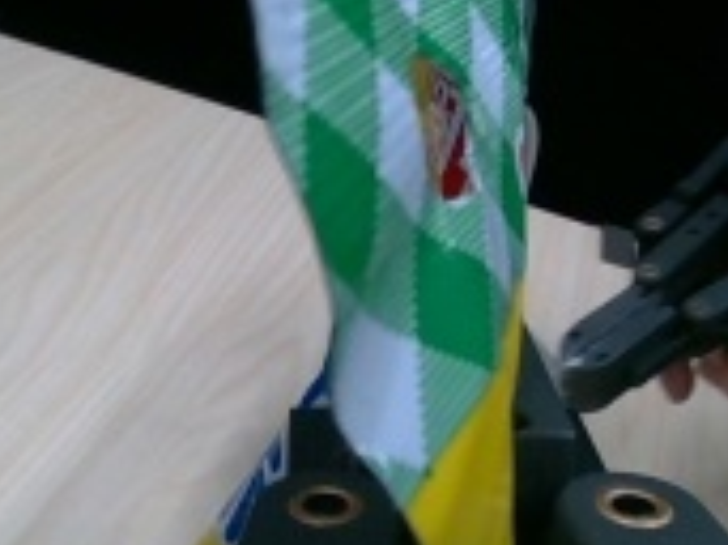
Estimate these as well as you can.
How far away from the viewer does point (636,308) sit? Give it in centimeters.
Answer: about 30.1 cm
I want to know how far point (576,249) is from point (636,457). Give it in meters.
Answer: about 0.184 m
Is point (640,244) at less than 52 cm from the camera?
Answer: yes
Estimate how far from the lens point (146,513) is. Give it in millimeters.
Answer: about 362 mm
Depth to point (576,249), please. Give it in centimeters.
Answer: about 59.8 cm
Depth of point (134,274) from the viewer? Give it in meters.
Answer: about 0.484 m
